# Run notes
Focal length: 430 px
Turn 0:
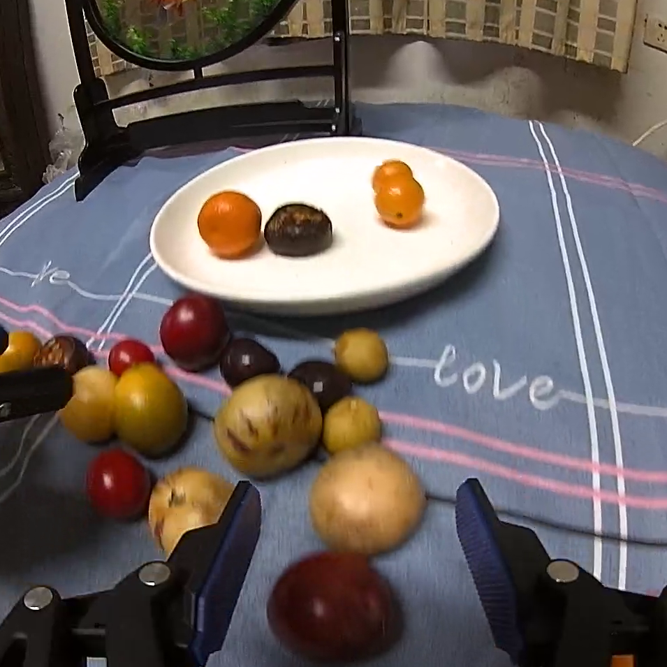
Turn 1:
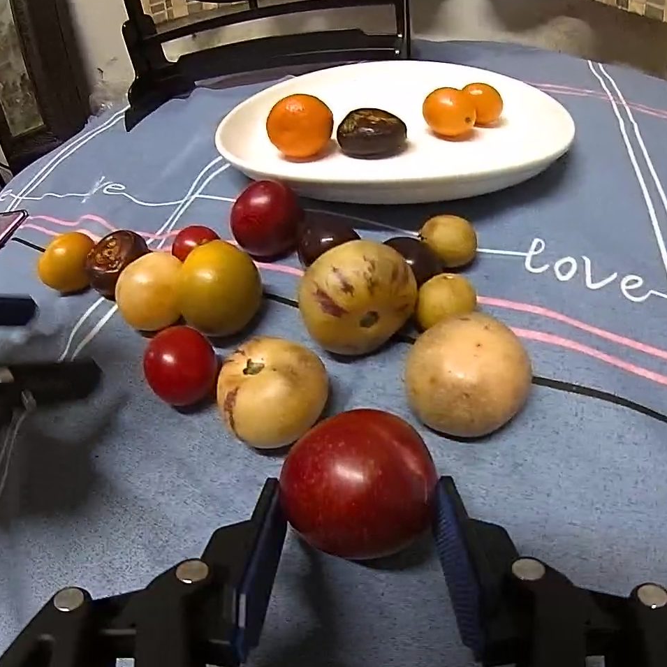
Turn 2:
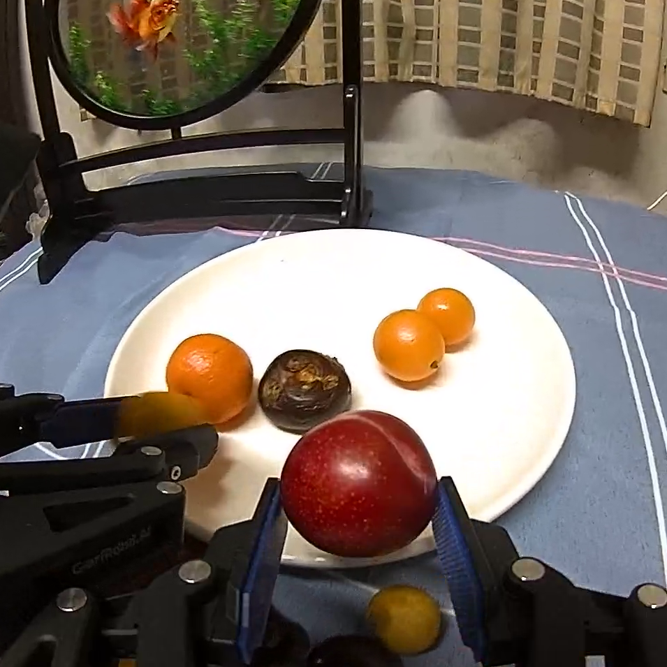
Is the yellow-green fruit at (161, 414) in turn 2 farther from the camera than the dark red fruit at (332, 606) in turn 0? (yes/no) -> Yes
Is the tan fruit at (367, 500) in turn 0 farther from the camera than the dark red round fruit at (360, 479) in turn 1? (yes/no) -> Yes
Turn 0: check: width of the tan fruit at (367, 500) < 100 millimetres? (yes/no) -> Yes
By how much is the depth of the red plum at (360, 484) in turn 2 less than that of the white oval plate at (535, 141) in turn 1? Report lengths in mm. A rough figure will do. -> 151 millimetres
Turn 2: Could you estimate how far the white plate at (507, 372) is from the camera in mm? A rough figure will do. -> 233 millimetres
